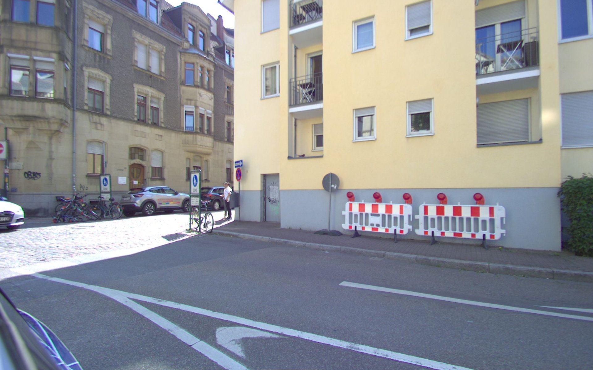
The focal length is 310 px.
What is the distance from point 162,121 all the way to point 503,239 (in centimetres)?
2036

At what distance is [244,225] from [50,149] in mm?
10907

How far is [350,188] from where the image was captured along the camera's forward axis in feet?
31.8

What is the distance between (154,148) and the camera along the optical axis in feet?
67.2

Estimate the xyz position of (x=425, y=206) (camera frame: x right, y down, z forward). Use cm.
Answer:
(354, 59, 816)

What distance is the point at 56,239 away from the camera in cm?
872

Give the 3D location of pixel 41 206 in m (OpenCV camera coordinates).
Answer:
(-12.03, 1.06, 14.81)

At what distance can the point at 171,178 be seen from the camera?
857 inches

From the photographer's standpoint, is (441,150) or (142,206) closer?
(441,150)

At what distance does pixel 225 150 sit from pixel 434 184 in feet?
69.3

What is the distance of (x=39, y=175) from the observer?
14.8 metres

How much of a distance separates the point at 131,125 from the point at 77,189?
16.2 feet

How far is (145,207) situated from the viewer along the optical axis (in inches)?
619

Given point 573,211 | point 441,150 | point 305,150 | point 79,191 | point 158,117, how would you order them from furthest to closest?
point 158,117 → point 79,191 → point 305,150 → point 441,150 → point 573,211

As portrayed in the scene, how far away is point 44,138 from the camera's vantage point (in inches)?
589

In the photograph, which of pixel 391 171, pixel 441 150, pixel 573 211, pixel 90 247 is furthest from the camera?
pixel 391 171

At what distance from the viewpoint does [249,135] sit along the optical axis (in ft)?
43.9

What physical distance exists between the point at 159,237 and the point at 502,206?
949 cm

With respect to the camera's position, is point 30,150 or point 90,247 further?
point 30,150

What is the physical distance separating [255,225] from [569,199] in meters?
9.34

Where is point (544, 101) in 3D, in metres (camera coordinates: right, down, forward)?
(5.99, -1.90, 7.33)

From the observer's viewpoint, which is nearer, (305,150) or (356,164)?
(356,164)

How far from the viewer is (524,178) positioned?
7498mm
